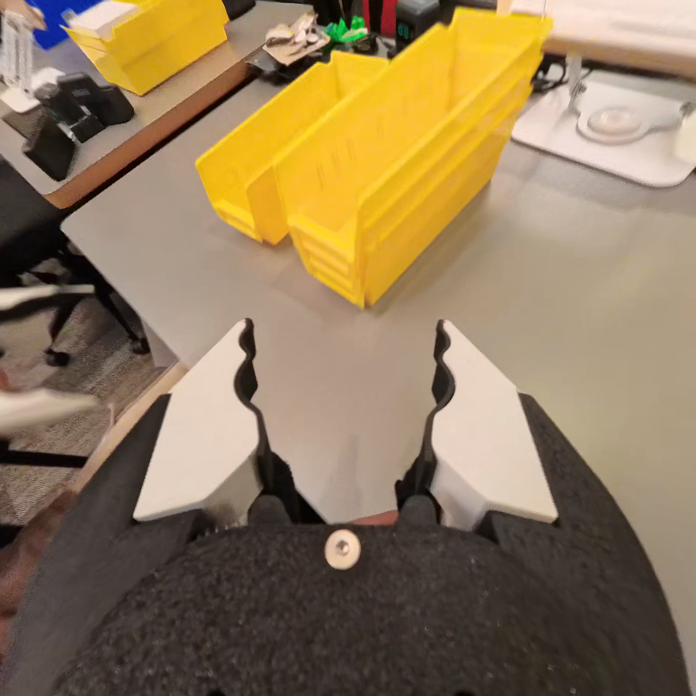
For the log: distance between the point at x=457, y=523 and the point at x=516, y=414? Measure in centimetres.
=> ~3.3 cm
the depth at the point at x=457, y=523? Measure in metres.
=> Maybe 0.069 m.
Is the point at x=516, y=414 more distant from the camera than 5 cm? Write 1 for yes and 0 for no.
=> 1
